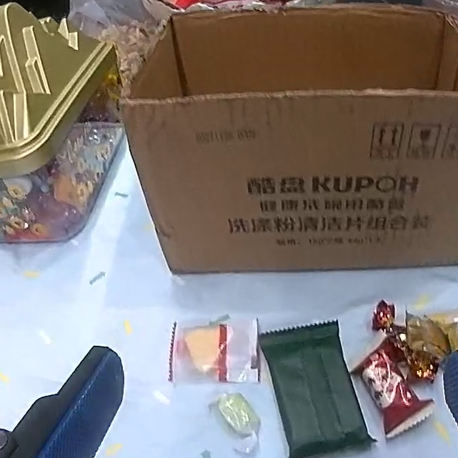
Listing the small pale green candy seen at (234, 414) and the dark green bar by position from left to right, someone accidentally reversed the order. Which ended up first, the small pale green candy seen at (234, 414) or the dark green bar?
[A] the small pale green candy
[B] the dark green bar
[B]
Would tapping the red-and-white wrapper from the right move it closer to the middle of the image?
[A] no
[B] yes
[B]
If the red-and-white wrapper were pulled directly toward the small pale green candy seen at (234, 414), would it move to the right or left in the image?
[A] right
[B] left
[B]
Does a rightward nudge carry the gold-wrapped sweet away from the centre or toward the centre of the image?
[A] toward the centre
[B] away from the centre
[B]
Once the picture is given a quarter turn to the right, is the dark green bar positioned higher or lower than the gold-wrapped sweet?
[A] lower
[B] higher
[B]
